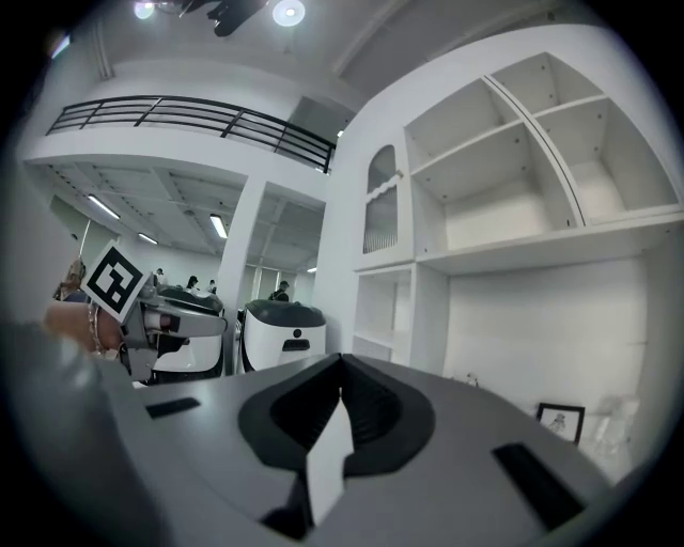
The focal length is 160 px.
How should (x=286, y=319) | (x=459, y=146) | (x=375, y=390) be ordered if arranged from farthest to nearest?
(x=286, y=319) > (x=459, y=146) > (x=375, y=390)

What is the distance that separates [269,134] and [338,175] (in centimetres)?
138.0

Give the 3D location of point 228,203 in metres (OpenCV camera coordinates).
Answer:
(-2.100, -1.278, 2.384)

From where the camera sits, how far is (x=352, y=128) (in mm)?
1790

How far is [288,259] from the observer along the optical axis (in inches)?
210.73

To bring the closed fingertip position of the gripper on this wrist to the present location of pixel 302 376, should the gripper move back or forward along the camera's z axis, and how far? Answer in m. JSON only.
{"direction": "back", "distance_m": 0.029}

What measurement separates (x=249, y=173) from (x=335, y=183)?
101.6 cm

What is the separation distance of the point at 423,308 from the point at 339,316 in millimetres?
852

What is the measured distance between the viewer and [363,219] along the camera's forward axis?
2.213 feet

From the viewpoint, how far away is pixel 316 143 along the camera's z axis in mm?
2273

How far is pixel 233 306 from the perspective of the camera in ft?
4.34

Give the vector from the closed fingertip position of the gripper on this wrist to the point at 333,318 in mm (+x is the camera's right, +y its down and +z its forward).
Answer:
(-82, 310, 1171)

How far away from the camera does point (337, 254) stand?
1.42 m

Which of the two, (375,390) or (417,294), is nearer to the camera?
(375,390)

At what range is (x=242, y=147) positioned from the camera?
141.9 centimetres

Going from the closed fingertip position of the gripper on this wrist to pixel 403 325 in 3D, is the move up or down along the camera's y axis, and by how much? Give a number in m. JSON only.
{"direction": "down", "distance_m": 0.184}

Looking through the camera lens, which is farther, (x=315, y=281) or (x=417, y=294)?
(x=315, y=281)

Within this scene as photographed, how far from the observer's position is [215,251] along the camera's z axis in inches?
199.19

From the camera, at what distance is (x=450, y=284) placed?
21.56 inches

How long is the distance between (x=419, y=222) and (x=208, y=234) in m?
5.16

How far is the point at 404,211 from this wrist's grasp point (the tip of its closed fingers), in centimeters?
49.4

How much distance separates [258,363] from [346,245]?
1.04 m

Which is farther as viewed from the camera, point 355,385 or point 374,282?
point 374,282

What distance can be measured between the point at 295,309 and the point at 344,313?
37.4 cm

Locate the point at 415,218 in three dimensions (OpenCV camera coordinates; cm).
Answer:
(21.5, -17.2, 45.5)

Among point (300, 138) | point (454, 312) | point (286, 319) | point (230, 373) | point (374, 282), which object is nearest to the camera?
point (454, 312)

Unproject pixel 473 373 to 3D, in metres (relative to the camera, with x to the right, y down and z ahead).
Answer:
(0.432, 0.332, 0.400)
